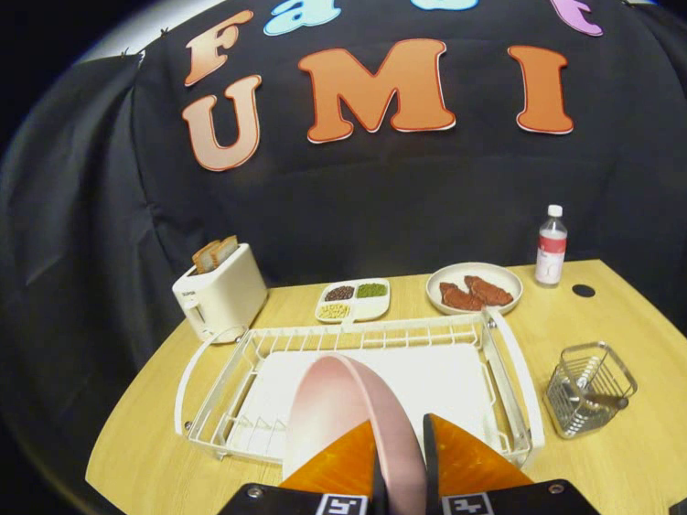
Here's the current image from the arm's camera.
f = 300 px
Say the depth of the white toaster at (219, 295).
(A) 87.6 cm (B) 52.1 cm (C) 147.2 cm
(B) 52.1 cm
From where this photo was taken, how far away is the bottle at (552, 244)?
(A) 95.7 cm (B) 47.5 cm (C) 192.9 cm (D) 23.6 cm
(B) 47.5 cm
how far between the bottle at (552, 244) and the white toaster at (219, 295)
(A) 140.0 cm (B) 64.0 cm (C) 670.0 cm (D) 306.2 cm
(B) 64.0 cm
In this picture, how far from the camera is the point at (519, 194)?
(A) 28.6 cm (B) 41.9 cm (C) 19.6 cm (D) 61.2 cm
(D) 61.2 cm
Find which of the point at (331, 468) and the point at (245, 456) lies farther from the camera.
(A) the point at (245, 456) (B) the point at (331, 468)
(A) the point at (245, 456)
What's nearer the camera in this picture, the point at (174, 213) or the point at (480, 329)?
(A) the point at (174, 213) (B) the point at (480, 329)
(B) the point at (480, 329)
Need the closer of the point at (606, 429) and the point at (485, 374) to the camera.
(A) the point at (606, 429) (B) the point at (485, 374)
(A) the point at (606, 429)
